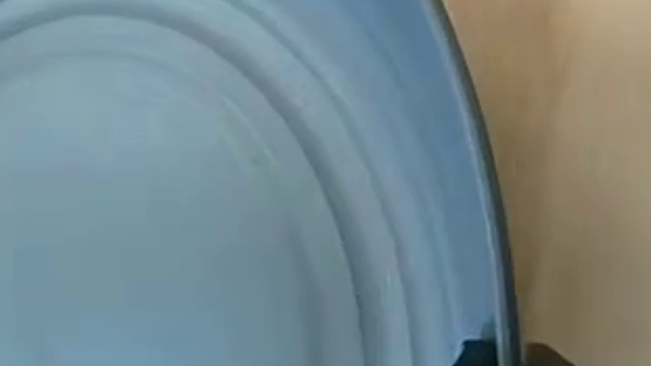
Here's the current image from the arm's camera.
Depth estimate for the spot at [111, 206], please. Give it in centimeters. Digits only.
16.3

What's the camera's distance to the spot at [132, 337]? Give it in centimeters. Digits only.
15.8

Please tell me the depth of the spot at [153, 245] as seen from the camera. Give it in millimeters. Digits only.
157

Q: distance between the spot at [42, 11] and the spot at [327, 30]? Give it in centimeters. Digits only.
7.7

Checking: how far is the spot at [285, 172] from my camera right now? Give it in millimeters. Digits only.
142

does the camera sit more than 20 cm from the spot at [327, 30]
no

